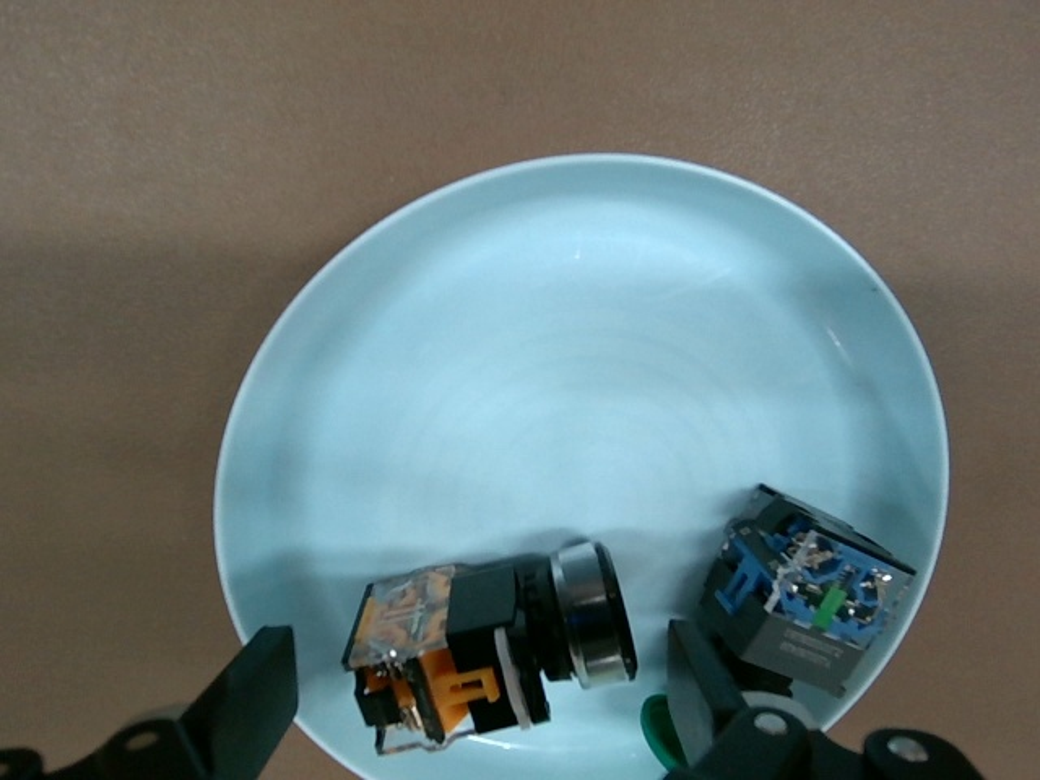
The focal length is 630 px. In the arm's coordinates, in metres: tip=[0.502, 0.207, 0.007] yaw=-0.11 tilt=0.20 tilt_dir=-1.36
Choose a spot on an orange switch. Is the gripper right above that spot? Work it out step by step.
Orange switch: pixel (480, 642)
Spot straight below the gripper: (485, 634)
Offset right in the image ≈ -0.001 m
Offset up in the image ≈ 0.010 m
Image right, in the arm's axes = (cos(yaw), sin(yaw)) = (cos(-0.11), sin(-0.11)) = (0.994, -0.110)
Image up, in the arm's axes = (-sin(yaw), cos(yaw)) = (0.110, 0.994)
Move = offset right · image right + offset up · image up = -0.001 · (0.994, -0.110) + 0.010 · (0.110, 0.994) = (0.000, 0.010) m
Target = tip + move = (0.502, 0.207) + (0.000, 0.010) = (0.502, 0.217) m
Length of the move = √(0.000² + 0.010²) = 0.010 m
Lined up (within 0.02 m)? 0.010 < 0.02, so yes
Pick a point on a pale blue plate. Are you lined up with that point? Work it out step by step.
Pale blue plate: pixel (569, 325)
Spot straight below the gripper: (485, 634)
Offset right in the image ≈ 0.025 m
Offset up in the image ≈ 0.077 m
Image right, in the arm's axes = (cos(yaw), sin(yaw)) = (cos(-0.11), sin(-0.11)) = (0.994, -0.110)
Image up, in the arm's axes = (-sin(yaw), cos(yaw)) = (0.110, 0.994)
Move = offset right · image right + offset up · image up = 0.025 · (0.994, -0.110) + 0.077 · (0.110, 0.994) = (0.033, 0.074) m
Target = tip + move = (0.502, 0.207) + (0.033, 0.074) = (0.535, 0.281) m
Length of the move = √(0.033² + 0.074²) = 0.081 m
Lined up (within 0.02 m)? 0.081 ≥ 0.02, so no
